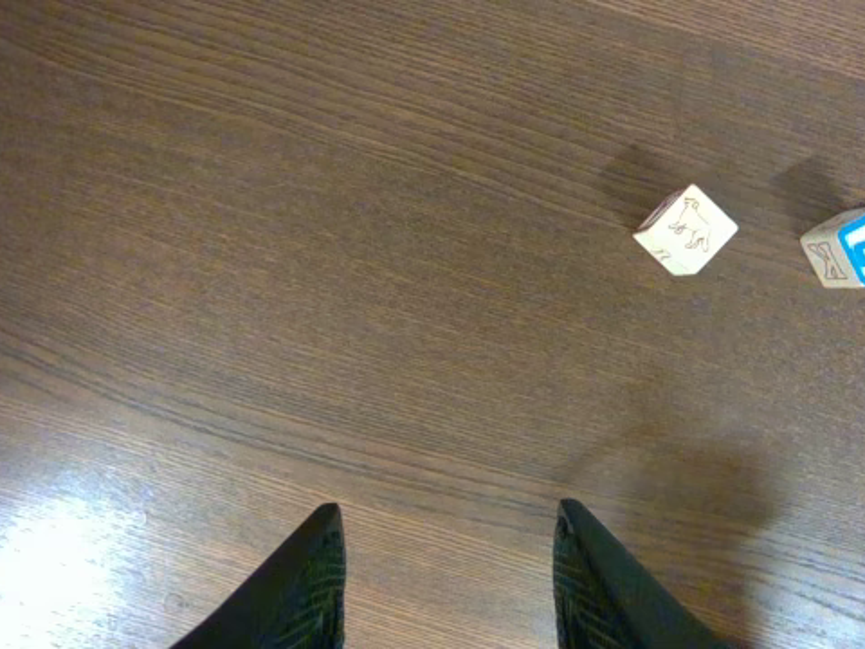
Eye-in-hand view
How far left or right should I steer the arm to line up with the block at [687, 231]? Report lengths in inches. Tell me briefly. I'd say 4 inches to the right.
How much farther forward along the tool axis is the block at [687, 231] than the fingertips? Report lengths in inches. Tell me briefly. 8 inches ahead.
